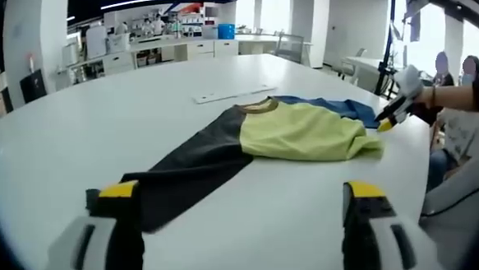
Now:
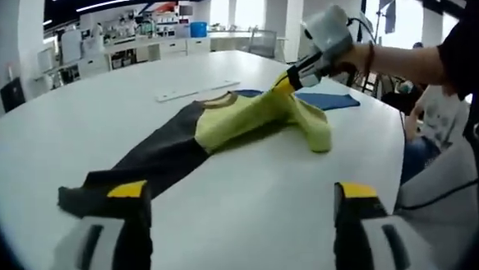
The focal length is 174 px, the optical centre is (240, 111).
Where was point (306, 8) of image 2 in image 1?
[332, 13]
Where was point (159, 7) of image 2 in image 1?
[185, 8]
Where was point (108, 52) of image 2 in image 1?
[133, 50]
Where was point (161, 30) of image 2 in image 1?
[186, 30]
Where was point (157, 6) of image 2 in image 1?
[182, 6]
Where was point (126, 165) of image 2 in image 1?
[166, 167]
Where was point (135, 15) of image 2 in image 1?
[161, 14]
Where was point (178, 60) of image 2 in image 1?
[209, 62]
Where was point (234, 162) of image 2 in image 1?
[281, 169]
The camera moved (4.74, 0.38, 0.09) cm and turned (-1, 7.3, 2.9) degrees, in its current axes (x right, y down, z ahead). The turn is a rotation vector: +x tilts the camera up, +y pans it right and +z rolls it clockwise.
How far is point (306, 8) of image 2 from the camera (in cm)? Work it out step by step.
Same point in image 1: (332, 13)
Lens distortion: too large to triangulate
Depth by eye ≈ 463.4 cm
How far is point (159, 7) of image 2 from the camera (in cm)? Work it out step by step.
Same point in image 1: (185, 8)
Lens distortion: too large to triangulate
Depth by eye ≈ 553.8 cm
